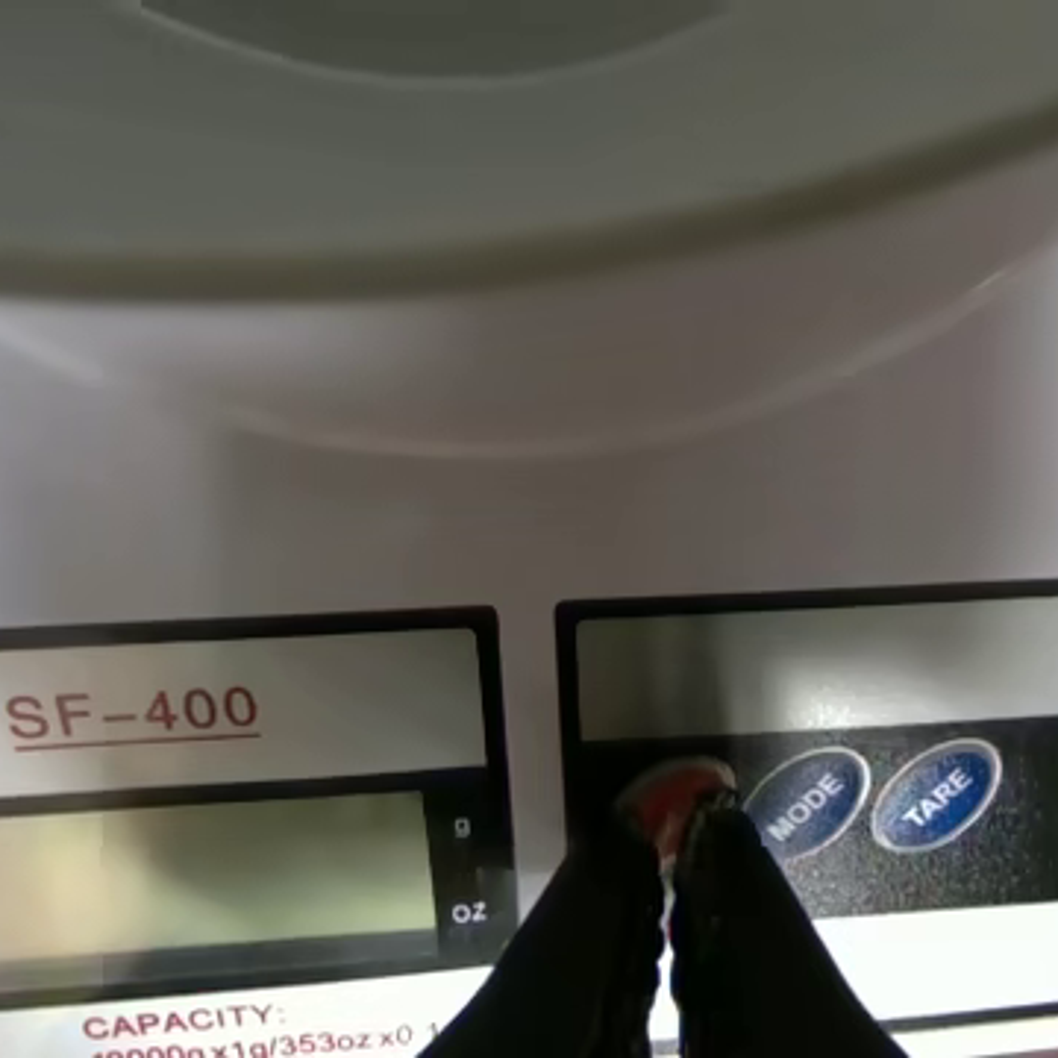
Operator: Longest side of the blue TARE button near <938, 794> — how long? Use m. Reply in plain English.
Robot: Probably 0.015 meters.
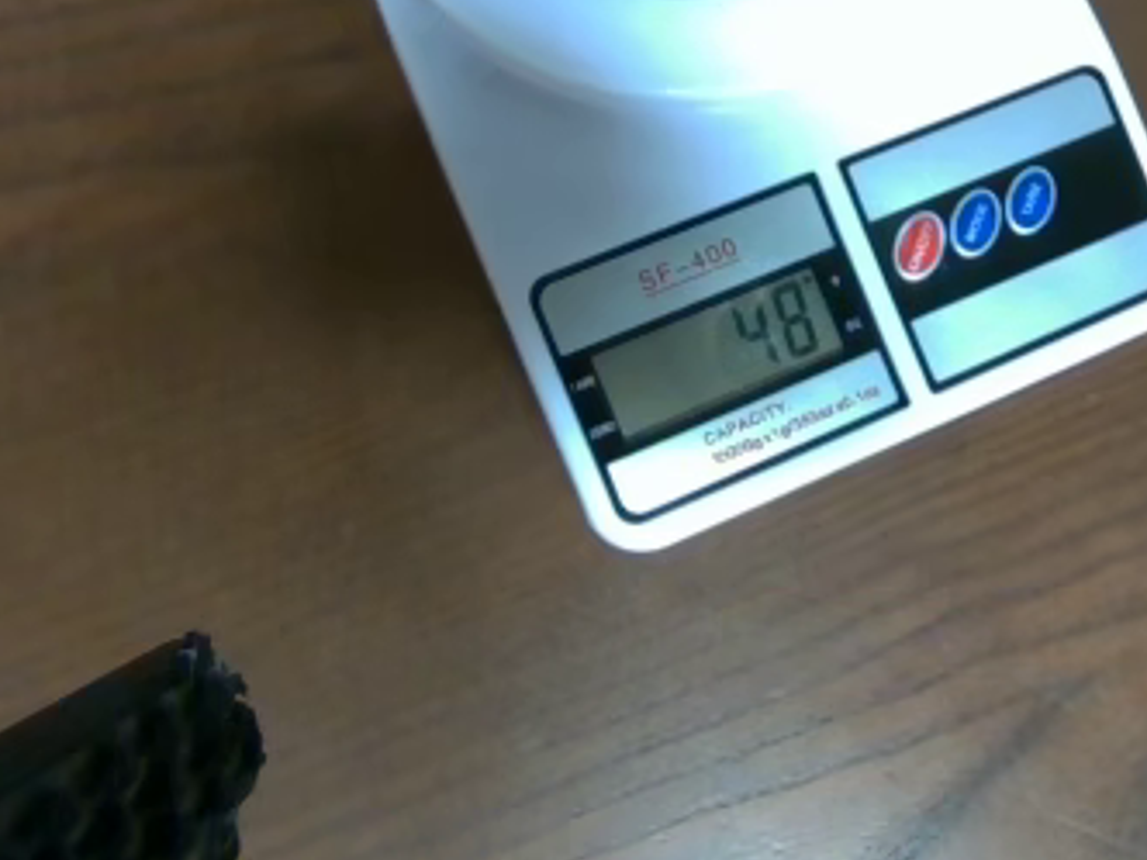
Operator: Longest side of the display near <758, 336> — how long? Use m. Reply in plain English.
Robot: Probably 0.052 meters.
